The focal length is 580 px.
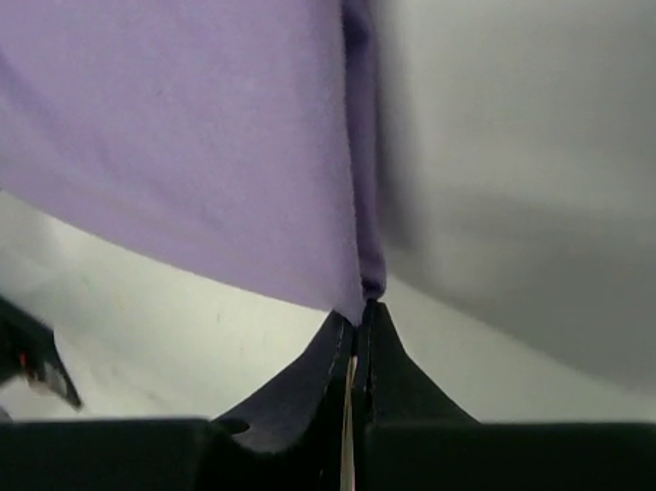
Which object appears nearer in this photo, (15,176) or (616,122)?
(616,122)

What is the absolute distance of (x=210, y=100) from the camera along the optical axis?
179 mm

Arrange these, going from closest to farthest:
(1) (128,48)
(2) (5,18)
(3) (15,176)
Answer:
(1) (128,48) < (2) (5,18) < (3) (15,176)

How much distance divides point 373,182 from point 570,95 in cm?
5.8

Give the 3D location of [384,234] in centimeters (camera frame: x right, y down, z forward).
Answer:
(1.6, -0.3, 15.9)

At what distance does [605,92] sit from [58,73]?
218 mm

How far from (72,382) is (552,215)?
1.520 feet

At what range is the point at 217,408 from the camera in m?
0.310

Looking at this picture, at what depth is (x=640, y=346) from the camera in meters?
0.121

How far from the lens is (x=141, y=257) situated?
278 millimetres

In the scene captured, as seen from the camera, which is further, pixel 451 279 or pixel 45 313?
pixel 45 313

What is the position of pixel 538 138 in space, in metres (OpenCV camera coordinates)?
(0.043, -0.022, 0.114)

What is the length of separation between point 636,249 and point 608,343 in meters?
0.027

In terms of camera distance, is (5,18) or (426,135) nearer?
(426,135)

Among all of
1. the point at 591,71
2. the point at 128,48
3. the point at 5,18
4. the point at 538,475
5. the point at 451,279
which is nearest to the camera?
the point at 538,475

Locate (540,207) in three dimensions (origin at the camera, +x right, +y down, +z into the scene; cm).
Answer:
(4.6, -0.8, 12.1)

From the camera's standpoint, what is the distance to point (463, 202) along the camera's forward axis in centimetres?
13.6

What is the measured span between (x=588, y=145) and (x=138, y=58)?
5.91 inches

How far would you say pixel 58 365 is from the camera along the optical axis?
47.6cm

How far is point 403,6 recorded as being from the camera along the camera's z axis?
0.121 meters

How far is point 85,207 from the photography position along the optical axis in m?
0.291

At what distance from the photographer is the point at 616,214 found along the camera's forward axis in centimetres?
11.0

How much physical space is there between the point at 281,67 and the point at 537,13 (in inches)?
2.74
